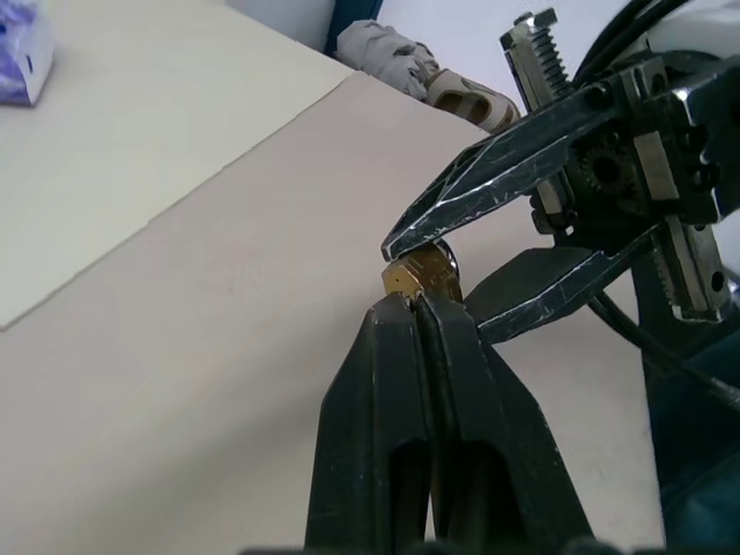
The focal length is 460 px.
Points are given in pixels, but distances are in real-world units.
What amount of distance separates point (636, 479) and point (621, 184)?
24.2cm

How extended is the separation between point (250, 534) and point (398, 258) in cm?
16.4

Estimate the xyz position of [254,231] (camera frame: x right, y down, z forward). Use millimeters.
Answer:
(-83, -34, 333)

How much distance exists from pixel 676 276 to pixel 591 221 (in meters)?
0.03

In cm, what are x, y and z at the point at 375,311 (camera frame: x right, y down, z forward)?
(0.1, 0.6, 8.6)

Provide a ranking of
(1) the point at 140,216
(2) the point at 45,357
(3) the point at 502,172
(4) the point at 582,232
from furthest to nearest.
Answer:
(1) the point at 140,216, (2) the point at 45,357, (4) the point at 582,232, (3) the point at 502,172

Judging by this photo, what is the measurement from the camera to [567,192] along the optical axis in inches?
5.39

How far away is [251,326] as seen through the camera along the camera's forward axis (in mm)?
278

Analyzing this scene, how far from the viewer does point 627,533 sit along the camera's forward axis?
255 millimetres

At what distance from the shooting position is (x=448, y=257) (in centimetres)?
10.6

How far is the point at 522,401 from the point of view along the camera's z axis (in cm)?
6.6

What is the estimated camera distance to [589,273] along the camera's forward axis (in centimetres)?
11.7

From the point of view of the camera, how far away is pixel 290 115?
46.1 centimetres

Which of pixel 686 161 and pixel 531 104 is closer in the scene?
pixel 686 161

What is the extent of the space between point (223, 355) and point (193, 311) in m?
0.04

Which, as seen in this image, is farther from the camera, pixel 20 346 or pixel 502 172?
pixel 20 346

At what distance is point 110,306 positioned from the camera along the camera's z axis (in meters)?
0.26

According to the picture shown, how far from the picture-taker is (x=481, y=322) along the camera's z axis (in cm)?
10.5

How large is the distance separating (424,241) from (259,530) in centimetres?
16.9

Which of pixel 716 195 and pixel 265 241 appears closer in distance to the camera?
pixel 716 195

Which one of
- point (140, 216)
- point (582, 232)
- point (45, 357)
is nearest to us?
point (582, 232)

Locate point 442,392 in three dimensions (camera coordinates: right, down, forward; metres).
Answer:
(0.011, 0.016, 0.066)

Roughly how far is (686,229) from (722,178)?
0.01 m
